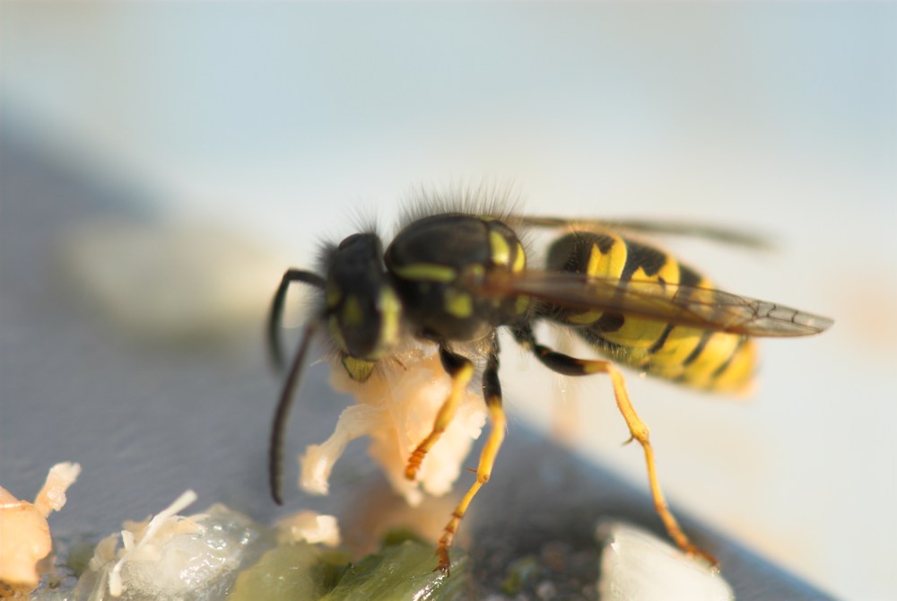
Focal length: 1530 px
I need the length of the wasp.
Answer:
0.014 meters
